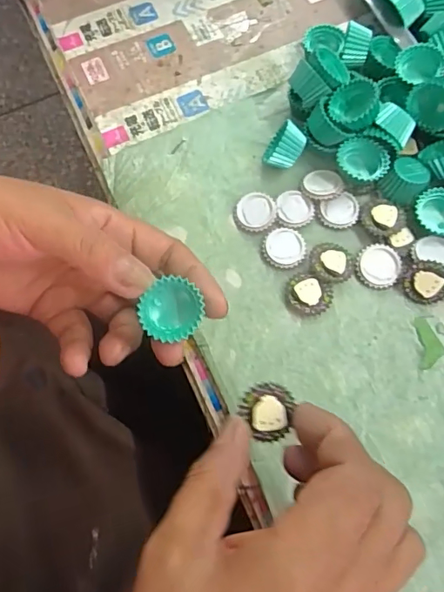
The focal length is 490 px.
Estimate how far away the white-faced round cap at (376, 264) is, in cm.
31.3
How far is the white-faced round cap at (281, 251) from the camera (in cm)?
31.7
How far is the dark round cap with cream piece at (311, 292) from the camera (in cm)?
30.8
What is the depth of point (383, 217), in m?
0.32
